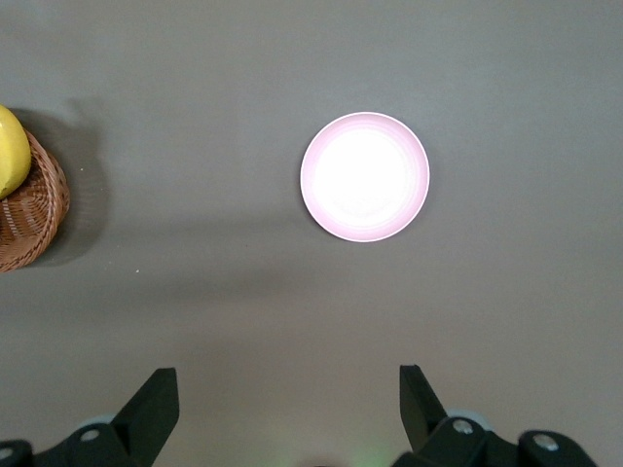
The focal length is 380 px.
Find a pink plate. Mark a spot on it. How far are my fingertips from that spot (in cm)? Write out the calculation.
Where the fingertips would meet: pixel (289, 372), depth ≈ 16.4 cm
Pink plate: pixel (364, 170), depth ≈ 58.6 cm
Ahead = object depth − fingertip depth = 58.6 − 16.4 = 42.2 cm
Right of the fingertips ≈ 9.0 cm
Down from the fingertips ≈ -16.0 cm
Total distance = √(ahead² + right² + down²) = √(42.2² + 9.0² + (-16.0)²) = 46.0 cm
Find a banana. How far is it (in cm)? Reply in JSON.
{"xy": [14, 140], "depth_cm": 49.2}
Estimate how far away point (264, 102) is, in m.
0.58
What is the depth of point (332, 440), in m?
0.67
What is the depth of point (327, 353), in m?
0.64
